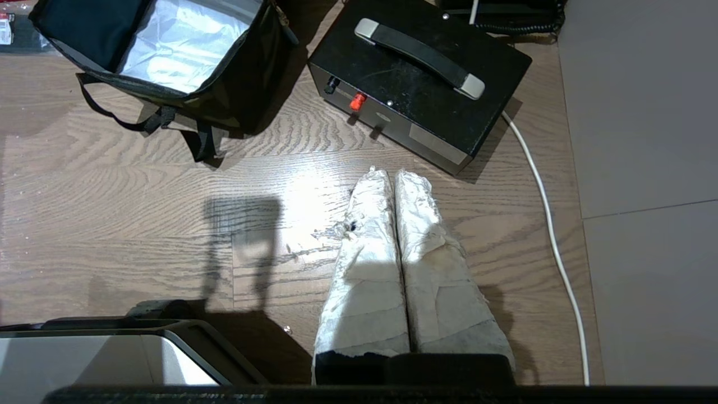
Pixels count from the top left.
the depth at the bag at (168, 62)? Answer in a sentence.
Looking through the camera, the bag at (168, 62) is about 676 mm away.
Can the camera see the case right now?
yes
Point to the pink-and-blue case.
I'd need a view that shows the pink-and-blue case, and this one doesn't.
